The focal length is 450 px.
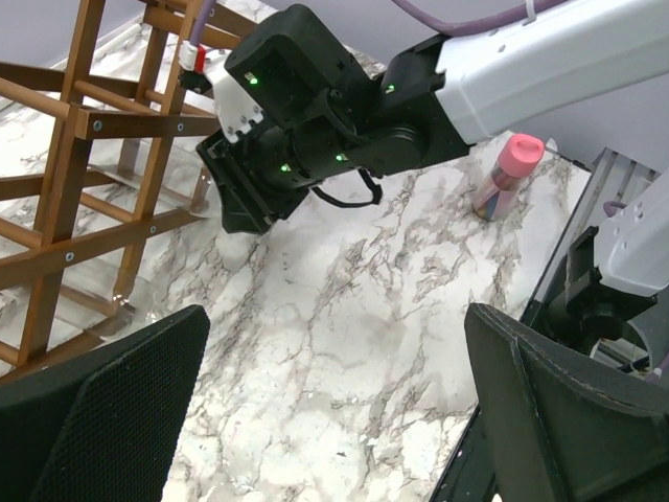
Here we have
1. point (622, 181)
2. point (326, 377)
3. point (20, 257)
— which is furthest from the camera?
point (622, 181)

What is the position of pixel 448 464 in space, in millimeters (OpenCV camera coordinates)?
(114, 212, 439)

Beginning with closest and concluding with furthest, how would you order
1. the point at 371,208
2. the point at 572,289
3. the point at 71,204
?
the point at 71,204
the point at 572,289
the point at 371,208

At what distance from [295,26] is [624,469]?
11.50 inches

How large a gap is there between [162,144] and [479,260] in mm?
381

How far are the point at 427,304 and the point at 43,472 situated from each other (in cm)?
47.9

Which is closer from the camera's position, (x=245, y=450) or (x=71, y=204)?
(x=71, y=204)

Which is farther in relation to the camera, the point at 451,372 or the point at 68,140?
the point at 451,372

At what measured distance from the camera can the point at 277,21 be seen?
11.80 inches

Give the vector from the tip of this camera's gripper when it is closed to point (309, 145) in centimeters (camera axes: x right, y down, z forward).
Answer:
(-1.8, -9.9, 19.2)

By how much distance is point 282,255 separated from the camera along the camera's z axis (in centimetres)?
54.5

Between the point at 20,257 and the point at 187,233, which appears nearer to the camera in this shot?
the point at 20,257

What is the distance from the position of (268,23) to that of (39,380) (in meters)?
0.285

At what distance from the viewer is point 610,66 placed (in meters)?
0.233

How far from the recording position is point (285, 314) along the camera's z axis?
0.508 metres

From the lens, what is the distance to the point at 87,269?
0.453 meters

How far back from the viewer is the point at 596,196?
24.47 inches

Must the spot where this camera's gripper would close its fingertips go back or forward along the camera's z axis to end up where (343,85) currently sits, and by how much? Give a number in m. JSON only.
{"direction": "forward", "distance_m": 0.157}

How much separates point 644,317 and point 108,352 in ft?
1.997

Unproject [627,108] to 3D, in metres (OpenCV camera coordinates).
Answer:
(0.404, -0.197, 0.601)

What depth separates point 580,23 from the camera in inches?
8.82

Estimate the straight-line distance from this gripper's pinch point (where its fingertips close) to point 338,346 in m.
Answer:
0.354

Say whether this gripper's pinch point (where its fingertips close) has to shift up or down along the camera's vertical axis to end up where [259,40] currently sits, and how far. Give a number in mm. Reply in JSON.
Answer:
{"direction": "up", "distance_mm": 160}

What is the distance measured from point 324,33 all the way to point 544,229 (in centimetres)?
42.0

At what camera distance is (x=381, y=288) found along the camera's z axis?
1.743ft

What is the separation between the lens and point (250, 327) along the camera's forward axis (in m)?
0.498

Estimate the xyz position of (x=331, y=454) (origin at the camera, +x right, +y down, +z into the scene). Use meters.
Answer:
(-0.002, 0.199, 0.440)
